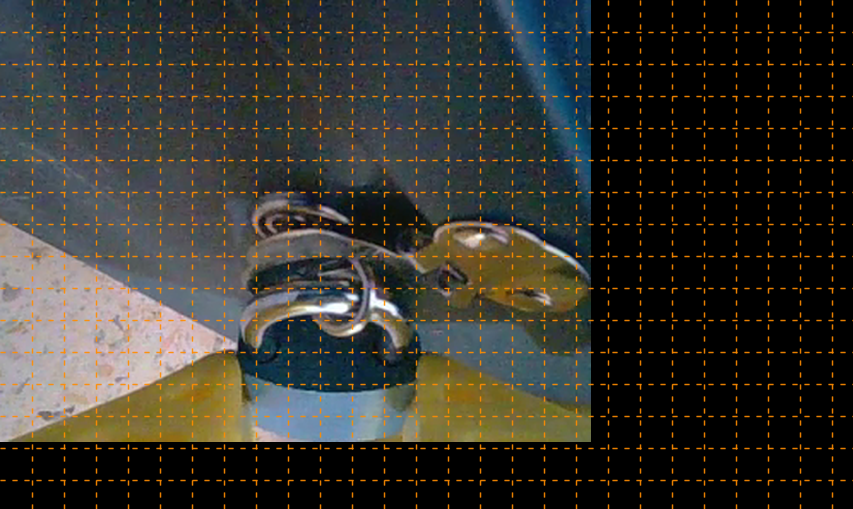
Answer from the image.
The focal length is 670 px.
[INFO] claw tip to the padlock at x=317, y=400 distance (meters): 0.013
